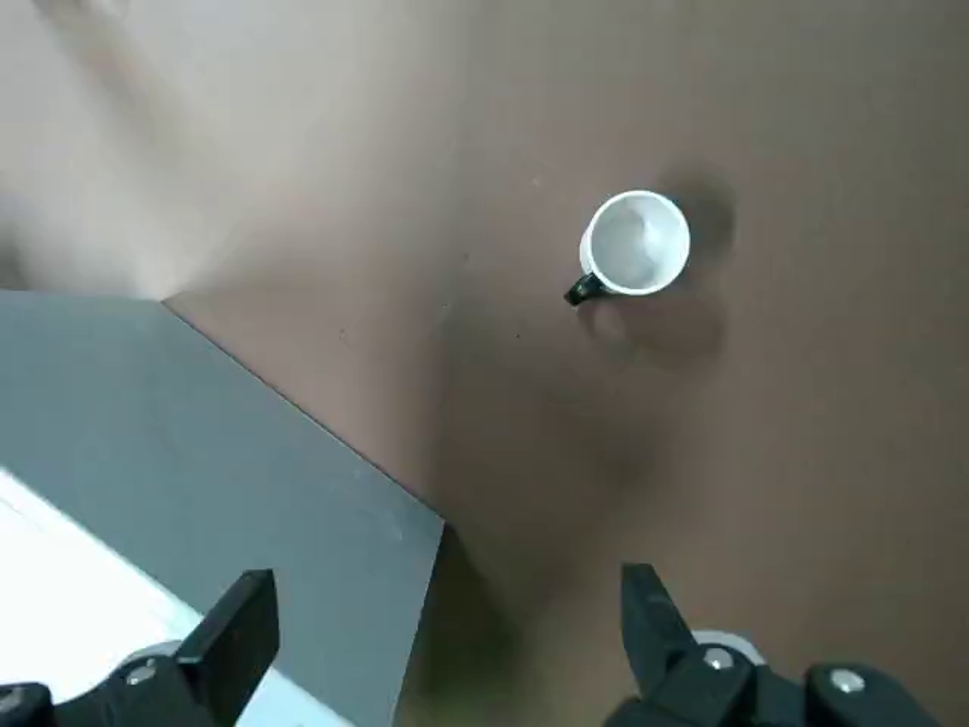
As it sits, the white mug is 86 mm tall.
